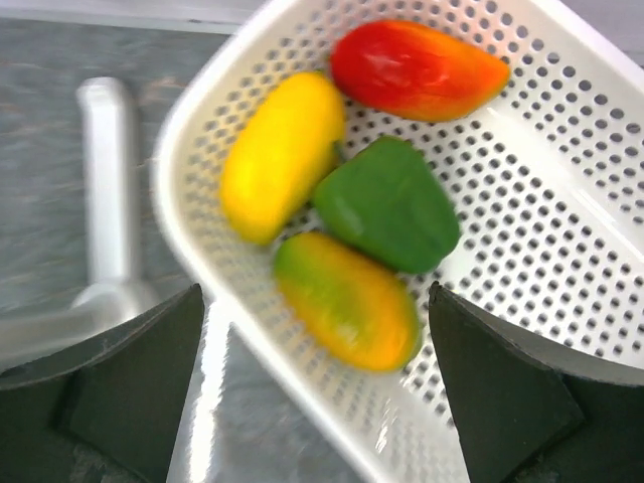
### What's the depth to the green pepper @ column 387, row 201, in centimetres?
23.1

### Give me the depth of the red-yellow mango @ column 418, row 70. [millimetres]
243

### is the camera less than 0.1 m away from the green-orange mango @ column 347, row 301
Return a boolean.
False

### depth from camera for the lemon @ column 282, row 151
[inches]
9.8

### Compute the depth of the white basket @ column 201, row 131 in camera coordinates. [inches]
9.5

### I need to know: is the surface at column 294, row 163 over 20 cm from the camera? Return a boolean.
True

